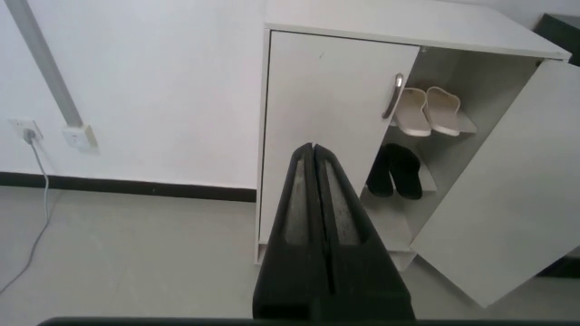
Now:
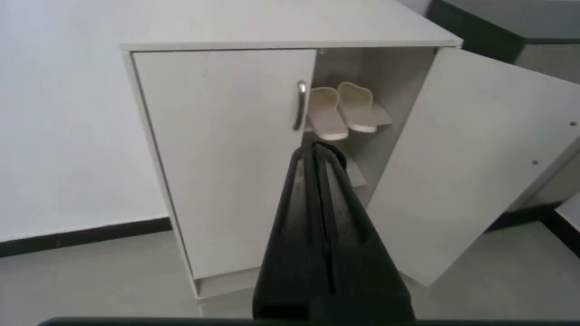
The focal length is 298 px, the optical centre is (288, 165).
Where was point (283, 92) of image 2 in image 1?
[381, 83]
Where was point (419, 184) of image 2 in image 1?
[494, 196]
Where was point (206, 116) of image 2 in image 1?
[312, 93]
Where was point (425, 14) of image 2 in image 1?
[532, 28]
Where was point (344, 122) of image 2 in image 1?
[428, 123]
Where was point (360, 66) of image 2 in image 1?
[450, 75]
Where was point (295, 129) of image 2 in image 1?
[384, 117]
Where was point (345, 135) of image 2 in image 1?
[428, 133]
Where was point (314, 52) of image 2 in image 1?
[417, 49]
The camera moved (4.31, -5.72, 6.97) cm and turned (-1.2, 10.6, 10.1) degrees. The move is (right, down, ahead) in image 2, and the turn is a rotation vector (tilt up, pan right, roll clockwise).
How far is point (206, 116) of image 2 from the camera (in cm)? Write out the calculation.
In image 1: (312, 93)
Lens distortion: small
Without the rotation = (312, 93) rotated by (1.2, -10.6, -10.1) degrees = (243, 88)
Parallax in x = 243 - 206 = 37 px
Pixels from centre = 243 - 288 = -45 px
Depth = (focal length * move right - pixels from centre * move ahead) / parallax = (298 * 4.31 - (-45) * 6.97) / 37 = (1284.38 - (-313.65)) / 37 = 1598.03 / 37 = 43.2 cm
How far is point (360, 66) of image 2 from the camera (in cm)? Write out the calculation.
In image 1: (450, 75)
Lens distortion: small
Without the rotation = (450, 75) rotated by (1.2, -10.6, -10.1) degrees = (369, 54)
Parallax in y = 54 - 66 = -12 px
Pixels from centre = 54 - 165 = -111 px
Depth = (focal length * move down - pixels from centre * move ahead) / parallax = (298 * (-5.72) - (-111) * 6.97) / (-12) = (-1704.56 - (-773.67)) / (-12) = -930.89 / (-12) = 77.6 cm
